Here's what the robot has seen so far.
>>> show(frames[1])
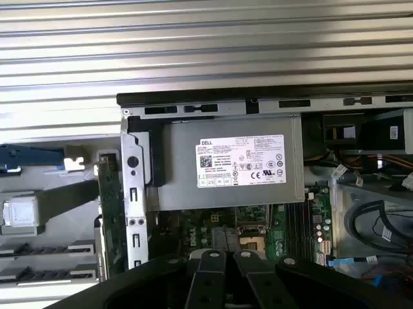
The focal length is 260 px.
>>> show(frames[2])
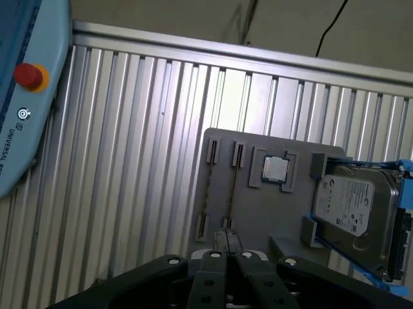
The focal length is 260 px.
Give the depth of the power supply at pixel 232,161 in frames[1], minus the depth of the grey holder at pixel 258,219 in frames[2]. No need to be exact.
-6 inches
